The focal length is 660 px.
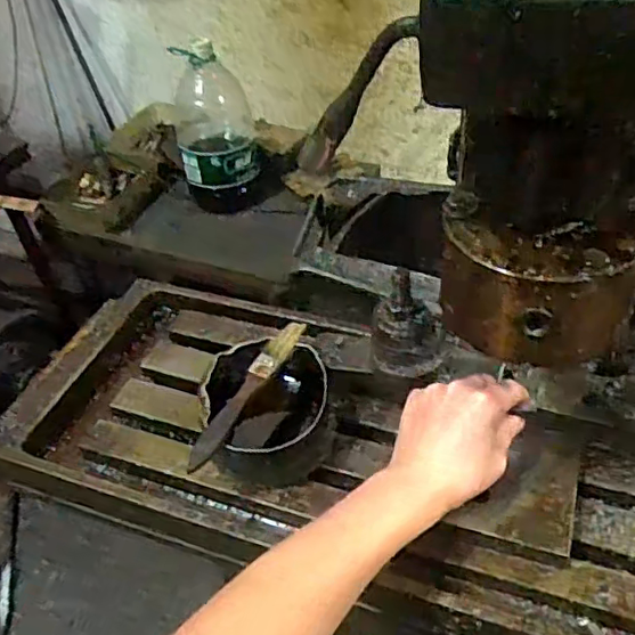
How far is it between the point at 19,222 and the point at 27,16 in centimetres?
72.6

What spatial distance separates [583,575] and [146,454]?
1.139 ft

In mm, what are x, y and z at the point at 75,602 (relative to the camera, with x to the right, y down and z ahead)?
(-519, 613, 1448)

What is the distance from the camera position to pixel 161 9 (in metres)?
1.991

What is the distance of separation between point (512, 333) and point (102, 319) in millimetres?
452

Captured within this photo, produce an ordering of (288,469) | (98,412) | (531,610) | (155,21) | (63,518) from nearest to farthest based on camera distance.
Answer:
(531,610)
(288,469)
(98,412)
(63,518)
(155,21)

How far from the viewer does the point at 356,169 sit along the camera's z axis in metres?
1.636

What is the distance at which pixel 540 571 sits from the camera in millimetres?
454

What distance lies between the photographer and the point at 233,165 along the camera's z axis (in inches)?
60.94

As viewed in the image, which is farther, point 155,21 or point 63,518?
point 155,21

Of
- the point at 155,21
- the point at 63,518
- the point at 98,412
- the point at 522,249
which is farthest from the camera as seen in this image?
the point at 155,21

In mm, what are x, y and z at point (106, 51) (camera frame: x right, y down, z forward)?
(-642, -810, 2039)

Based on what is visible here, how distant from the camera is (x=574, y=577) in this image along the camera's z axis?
0.447 metres

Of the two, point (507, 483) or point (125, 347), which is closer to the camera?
point (507, 483)

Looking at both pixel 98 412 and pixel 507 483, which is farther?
pixel 98 412

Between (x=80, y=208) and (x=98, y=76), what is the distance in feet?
2.324

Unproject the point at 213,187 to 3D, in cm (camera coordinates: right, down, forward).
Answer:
(-24.0, -30.1, 154.3)

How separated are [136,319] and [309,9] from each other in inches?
50.64

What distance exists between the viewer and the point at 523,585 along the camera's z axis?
1.495 ft

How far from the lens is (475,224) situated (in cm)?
39.7

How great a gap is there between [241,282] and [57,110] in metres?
0.924

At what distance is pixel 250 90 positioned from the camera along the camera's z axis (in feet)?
6.048

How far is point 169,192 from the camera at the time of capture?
1675 millimetres
